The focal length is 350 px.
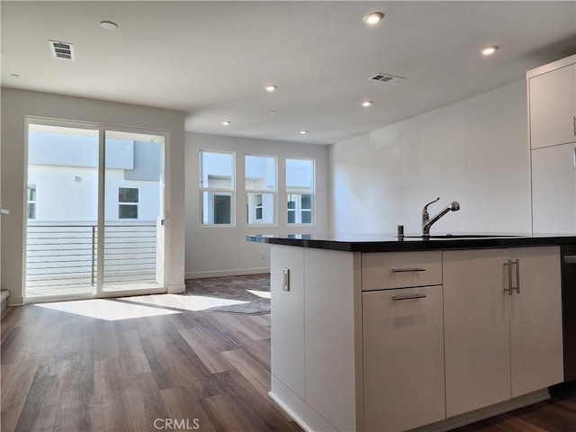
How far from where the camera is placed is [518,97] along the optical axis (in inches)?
163

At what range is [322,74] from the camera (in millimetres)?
3900

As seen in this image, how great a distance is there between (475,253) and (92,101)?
497 centimetres

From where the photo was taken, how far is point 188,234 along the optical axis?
6430mm

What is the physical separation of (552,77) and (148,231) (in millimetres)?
5146

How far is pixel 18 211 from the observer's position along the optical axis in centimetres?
431

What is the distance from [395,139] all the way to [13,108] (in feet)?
18.0

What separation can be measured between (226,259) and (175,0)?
4.89m

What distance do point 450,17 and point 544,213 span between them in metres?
1.92

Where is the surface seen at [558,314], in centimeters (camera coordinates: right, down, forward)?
(153, 56, 197)

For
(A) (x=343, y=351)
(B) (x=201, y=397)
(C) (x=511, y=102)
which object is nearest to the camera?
(A) (x=343, y=351)

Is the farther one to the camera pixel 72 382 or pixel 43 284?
pixel 43 284

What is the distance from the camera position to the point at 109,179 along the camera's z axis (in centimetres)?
489

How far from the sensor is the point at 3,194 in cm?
422

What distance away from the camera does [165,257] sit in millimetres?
5141

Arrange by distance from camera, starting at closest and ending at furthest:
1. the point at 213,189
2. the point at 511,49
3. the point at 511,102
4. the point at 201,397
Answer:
the point at 201,397
the point at 511,49
the point at 511,102
the point at 213,189

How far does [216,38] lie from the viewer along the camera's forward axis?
3082mm

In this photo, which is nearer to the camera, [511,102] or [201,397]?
[201,397]

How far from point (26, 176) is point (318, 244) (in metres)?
4.52

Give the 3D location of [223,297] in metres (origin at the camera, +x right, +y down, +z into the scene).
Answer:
(-0.89, 1.13, 4.84)

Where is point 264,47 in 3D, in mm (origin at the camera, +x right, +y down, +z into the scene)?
(-222, -1572, 3250)

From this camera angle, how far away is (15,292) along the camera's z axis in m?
4.29

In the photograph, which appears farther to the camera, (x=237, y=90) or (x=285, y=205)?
(x=285, y=205)
